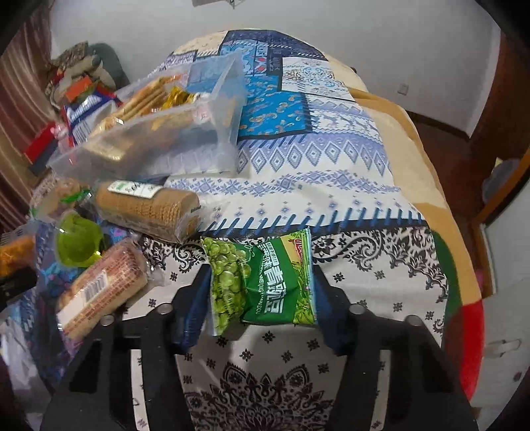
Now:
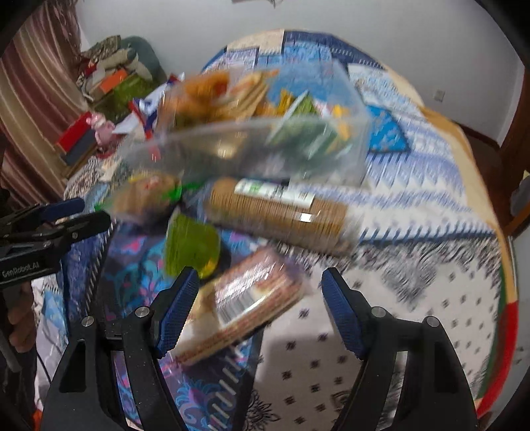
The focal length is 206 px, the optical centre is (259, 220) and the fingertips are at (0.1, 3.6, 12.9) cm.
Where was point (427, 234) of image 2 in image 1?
[304, 222]
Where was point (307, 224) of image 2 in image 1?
[150, 216]
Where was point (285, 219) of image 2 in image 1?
[136, 213]
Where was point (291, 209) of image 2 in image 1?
[139, 202]
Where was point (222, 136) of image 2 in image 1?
[113, 142]
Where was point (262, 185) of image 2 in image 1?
[128, 182]
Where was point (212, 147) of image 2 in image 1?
[107, 153]
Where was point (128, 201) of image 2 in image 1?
[49, 206]
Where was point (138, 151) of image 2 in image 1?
[61, 160]
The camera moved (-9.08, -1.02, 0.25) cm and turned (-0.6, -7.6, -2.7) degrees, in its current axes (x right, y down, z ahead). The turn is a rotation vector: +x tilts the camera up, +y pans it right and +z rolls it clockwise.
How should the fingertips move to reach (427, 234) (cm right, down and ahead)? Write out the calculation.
Same point in image 1: (304, 222)
Lens distortion: too large to triangulate
Depth by eye ~ 12.5 cm
Right of the camera ~ 13.7 cm
Down from the camera ~ 1.1 cm
Offset = (right, down, depth) - fingertips = (13.7, 1.1, 12.5) - (0.1, 3.6, 12.9) = (13.6, -2.5, -0.4) cm
Between the fingers? no
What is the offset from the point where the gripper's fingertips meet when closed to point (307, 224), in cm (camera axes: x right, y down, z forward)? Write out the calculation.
Same point in image 1: (150, 216)
Lens distortion: too large to triangulate
Depth by eye ~ 13.5 cm
Right of the camera = (x - centre x) * depth / focal length = (307 - 259) * 13.5 / 206 = 3.1 cm
Down from the camera = (y - centre y) * depth / focal length = (224 - 220) * 13.5 / 206 = 0.3 cm
Offset = (right, down, depth) - fingertips = (3.1, 0.3, 13.5) - (0.1, 3.6, 12.9) = (3.0, -3.3, 0.6) cm
Between the fingers? no
